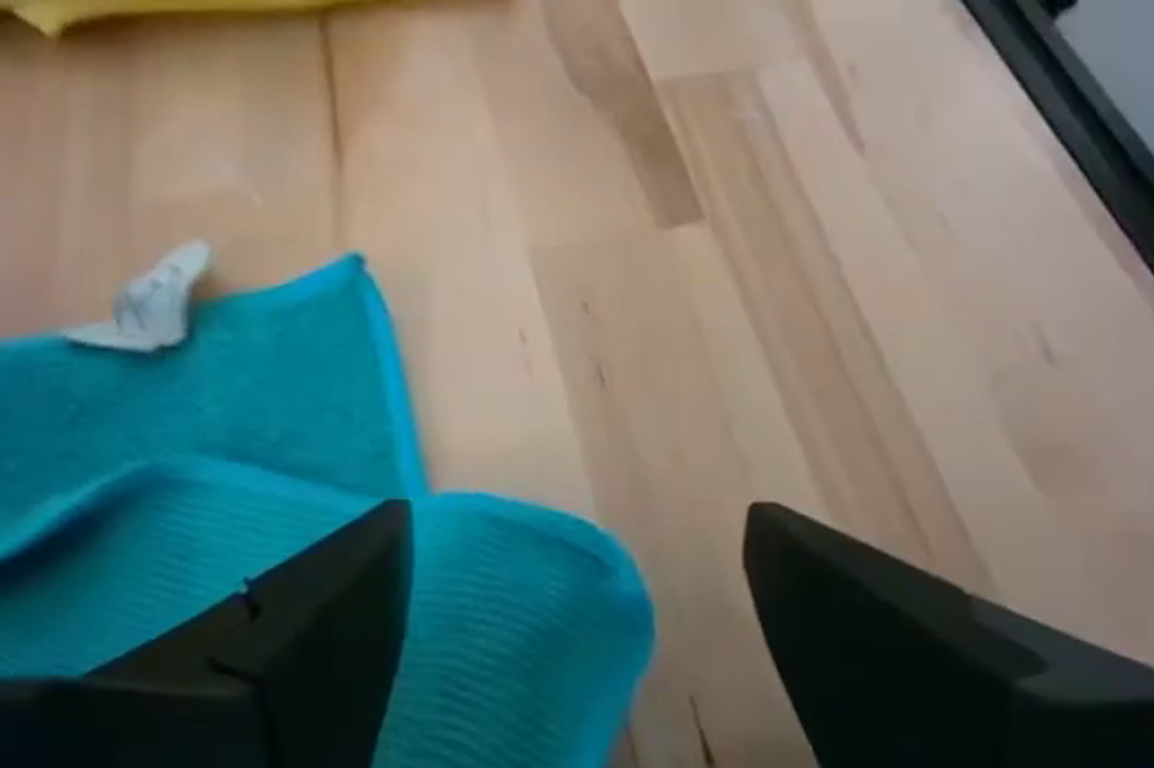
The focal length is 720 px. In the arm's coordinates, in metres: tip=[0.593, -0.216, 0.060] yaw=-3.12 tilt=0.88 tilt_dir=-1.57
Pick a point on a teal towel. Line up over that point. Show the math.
Teal towel: pixel (511, 587)
Where the gripper would land: (568, 582)
Gap right in the image ≈ -0.010 m
Gap up in the image ≈ -0.002 m
Image right, in the arm's axes = (cos(yaw), sin(yaw)) = (cos(-3.12), sin(-3.12)) = (-1.000, -0.022)
Image up, in the arm's axes = (-sin(yaw), cos(yaw)) = (0.022, -1.000)
Move = gap right · image right + gap up · image up = -0.010 · (-1.000, -0.022) + (-0.002) · (0.022, -1.000) = (0.010, 0.002) m
Target = tip + move = (0.593, -0.216) + (0.010, 0.002) = (0.603, -0.214) m
Length of the move = √(0.010² + 0.002²) = 0.010 m
Lined up before moving (within 0.02 m)? 0.010 < 0.02, so yes
